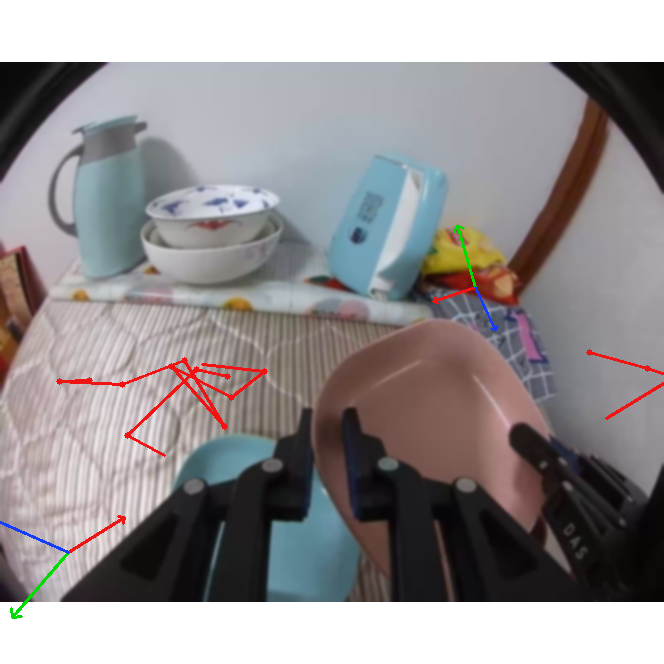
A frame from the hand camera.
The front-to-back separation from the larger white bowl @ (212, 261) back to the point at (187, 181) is 6.6cm.
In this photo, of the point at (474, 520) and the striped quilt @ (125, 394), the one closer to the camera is the point at (474, 520).
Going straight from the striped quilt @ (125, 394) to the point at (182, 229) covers 18.3cm.
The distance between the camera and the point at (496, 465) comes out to 13.3cm.
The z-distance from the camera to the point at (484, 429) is 14.5cm.
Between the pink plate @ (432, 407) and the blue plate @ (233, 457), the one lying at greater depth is the blue plate.
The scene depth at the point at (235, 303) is 28.3cm.
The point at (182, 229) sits 21.9cm from the camera.
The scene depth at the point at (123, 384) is 20.1cm.
